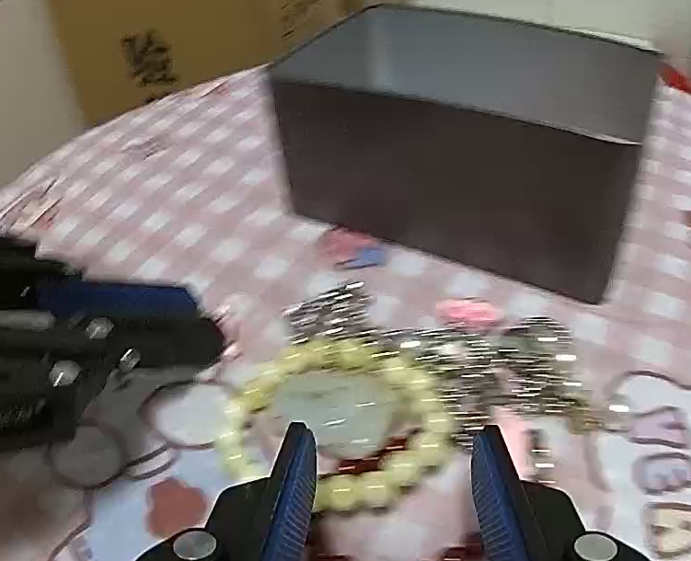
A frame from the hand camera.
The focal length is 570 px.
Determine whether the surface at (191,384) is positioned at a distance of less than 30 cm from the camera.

yes

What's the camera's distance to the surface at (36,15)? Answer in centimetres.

about 84.7 cm

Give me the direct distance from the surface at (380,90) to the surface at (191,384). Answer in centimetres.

about 11.6 cm

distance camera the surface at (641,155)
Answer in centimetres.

about 15.0 cm

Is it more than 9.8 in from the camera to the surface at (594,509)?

no

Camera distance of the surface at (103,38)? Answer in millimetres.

about 868 mm

